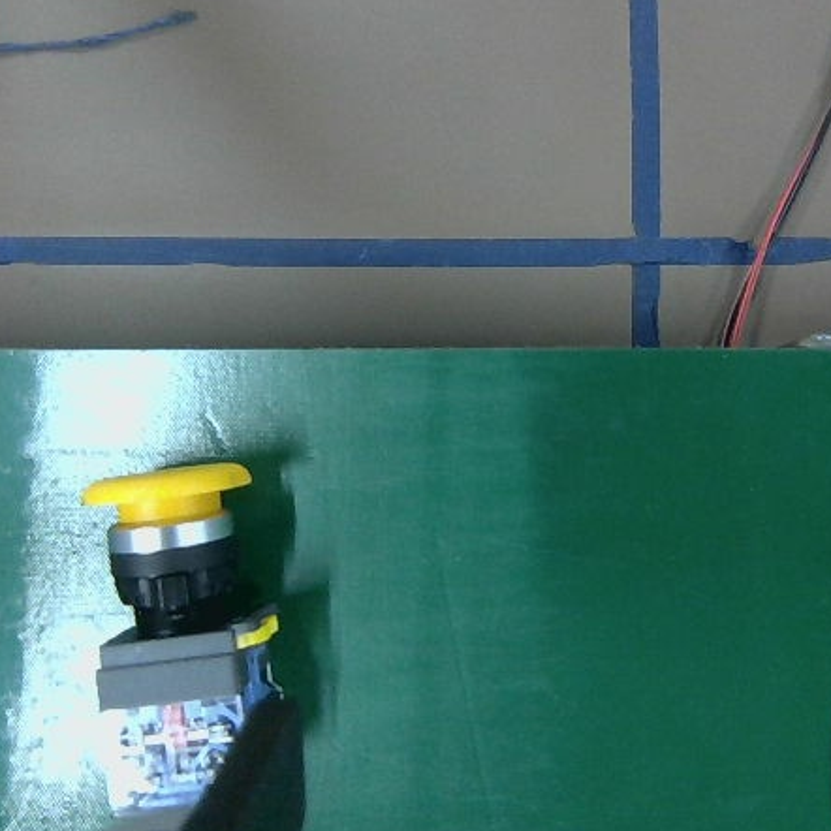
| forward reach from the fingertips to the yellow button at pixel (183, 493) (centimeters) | 5.9 |
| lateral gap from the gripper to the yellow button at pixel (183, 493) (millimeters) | 91 left |
